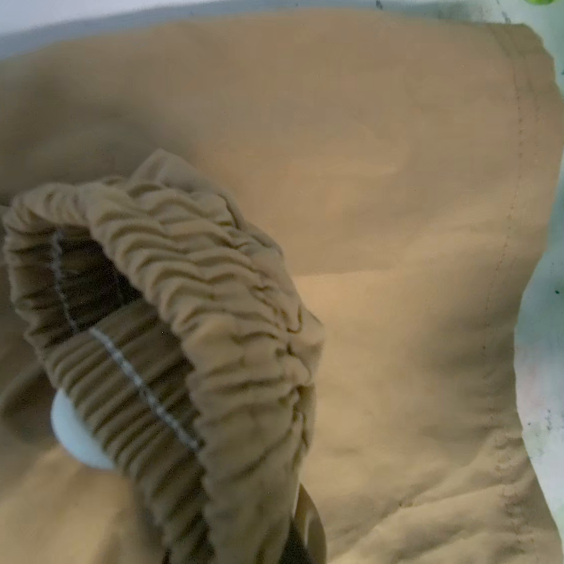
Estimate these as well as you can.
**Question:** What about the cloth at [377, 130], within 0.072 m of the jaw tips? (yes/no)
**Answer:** no

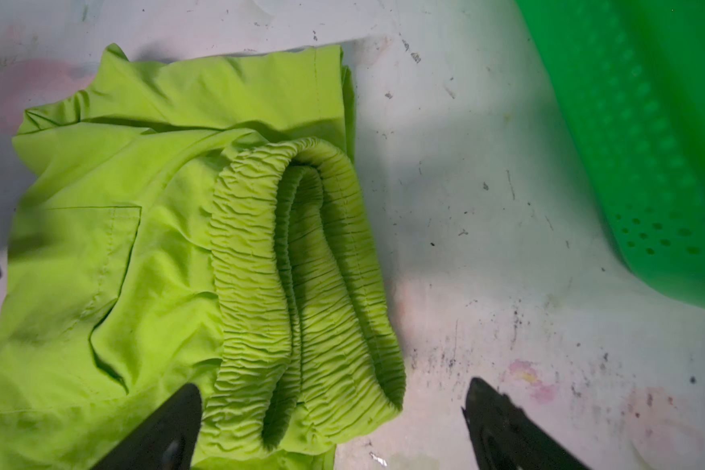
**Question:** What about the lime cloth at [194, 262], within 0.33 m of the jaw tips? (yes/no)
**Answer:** yes

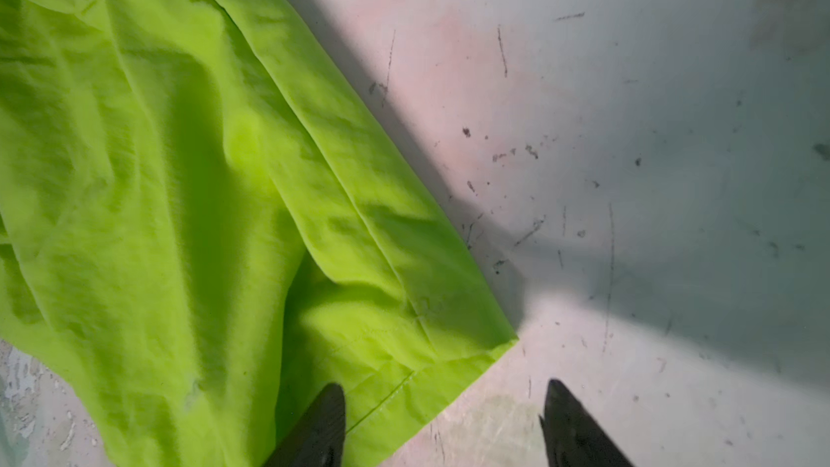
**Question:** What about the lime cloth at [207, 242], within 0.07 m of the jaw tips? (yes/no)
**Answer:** no

